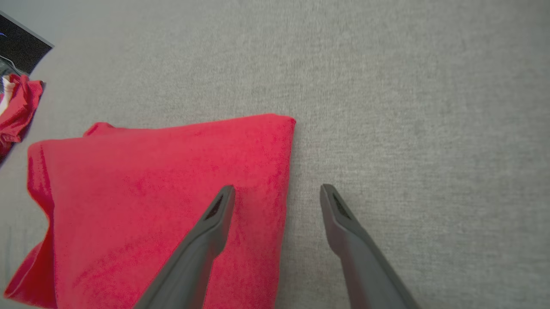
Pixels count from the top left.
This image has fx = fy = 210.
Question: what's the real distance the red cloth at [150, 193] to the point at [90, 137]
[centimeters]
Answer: 8.1 centimeters.

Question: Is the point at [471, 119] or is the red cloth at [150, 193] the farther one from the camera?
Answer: The red cloth at [150, 193].

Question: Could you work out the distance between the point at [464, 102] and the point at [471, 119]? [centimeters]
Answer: 1.0 centimeters.

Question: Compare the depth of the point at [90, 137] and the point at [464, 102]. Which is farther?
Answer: The point at [90, 137].

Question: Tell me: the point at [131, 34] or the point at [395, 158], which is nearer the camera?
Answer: The point at [395, 158].

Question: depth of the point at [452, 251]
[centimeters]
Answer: 9.3 centimeters.

